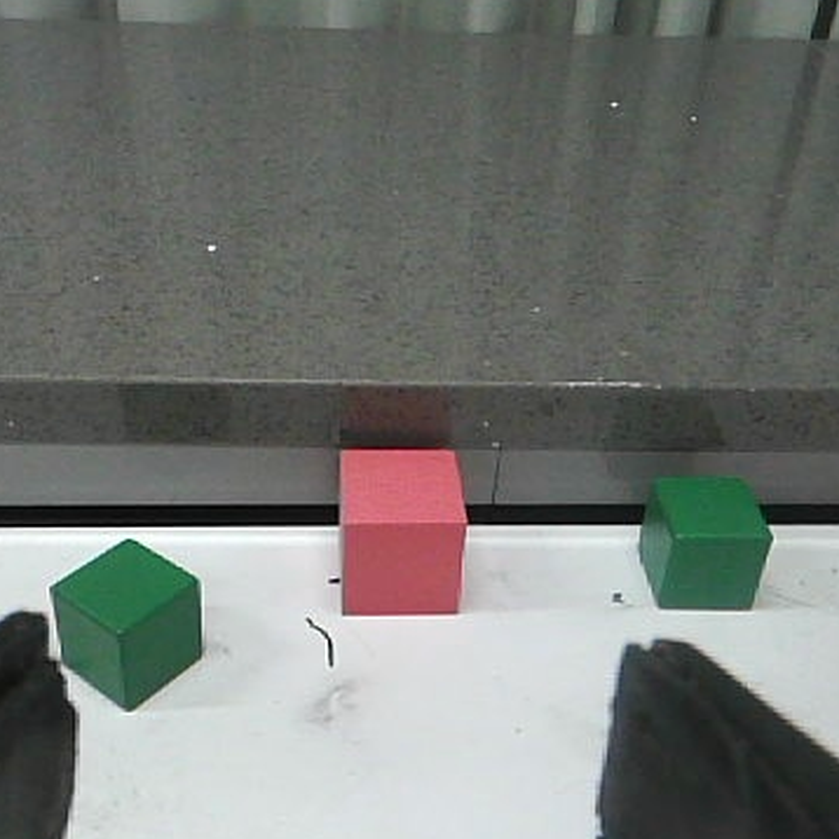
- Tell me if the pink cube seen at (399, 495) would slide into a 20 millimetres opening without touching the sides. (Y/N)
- N
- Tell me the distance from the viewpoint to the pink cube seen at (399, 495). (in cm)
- 55.6 centimetres
